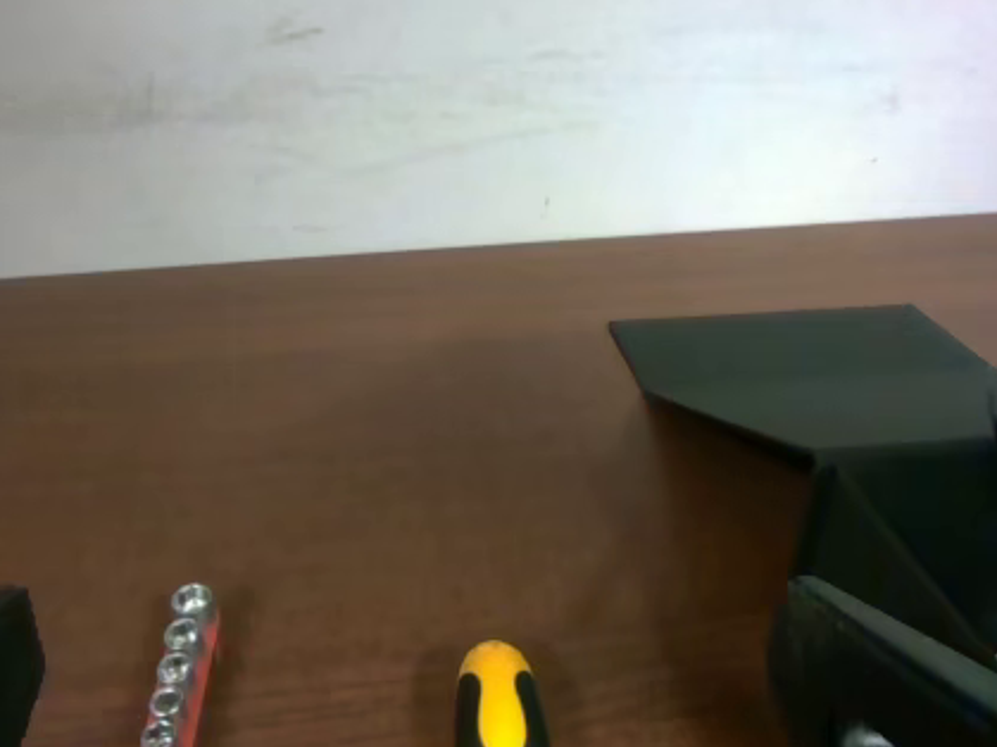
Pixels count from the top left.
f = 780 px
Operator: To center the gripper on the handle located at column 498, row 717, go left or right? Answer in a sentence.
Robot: To grasp the handle located at column 498, row 717, the jaws have to slide right.
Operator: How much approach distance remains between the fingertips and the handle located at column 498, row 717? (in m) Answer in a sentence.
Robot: The axial distance from the jaws to the handle located at column 498, row 717 is 0.090 meters.
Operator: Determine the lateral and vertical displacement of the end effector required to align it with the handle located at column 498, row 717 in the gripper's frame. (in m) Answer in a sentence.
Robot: To line the gripper up with the handle located at column 498, row 717 in its own frame, it should move 0.028 meters to the right and 0.130 meters down.
